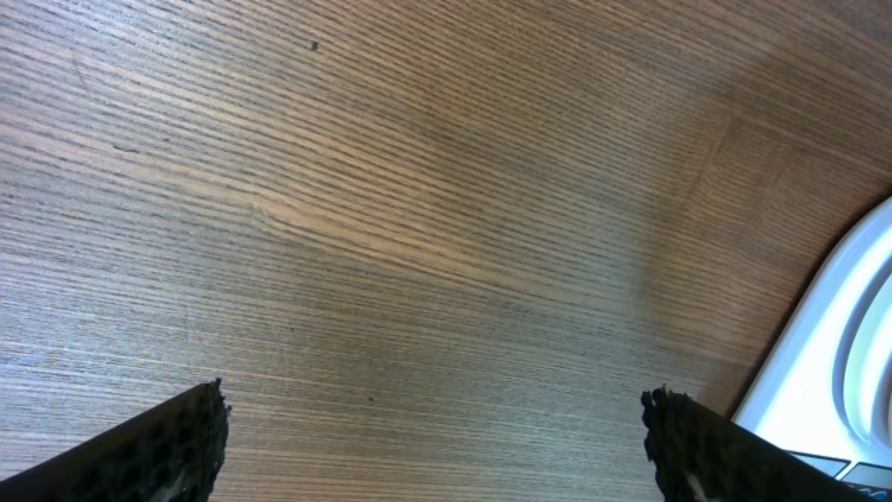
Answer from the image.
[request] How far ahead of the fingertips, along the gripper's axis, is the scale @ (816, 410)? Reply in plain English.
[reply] The forward distance from the fingertips along the tool axis to the scale @ (816, 410) is 0.092m.
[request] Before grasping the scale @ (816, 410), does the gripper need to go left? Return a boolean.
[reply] False
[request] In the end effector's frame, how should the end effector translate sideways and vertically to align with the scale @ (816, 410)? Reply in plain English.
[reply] In the gripper's own frame, pointing the fingers straight at the scale @ (816, 410) calls for a shift of 0.181m to the right and 0.093m down.
